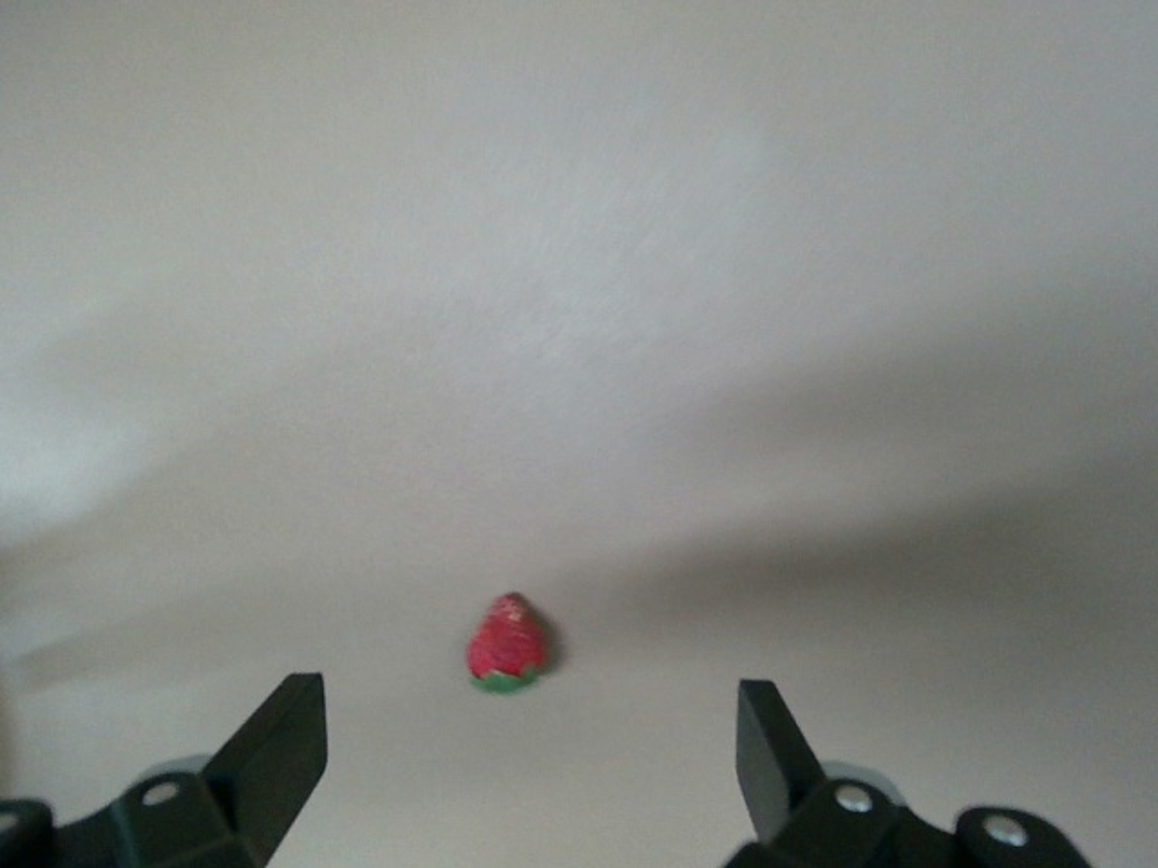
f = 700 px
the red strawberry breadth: 3cm
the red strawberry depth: 28cm
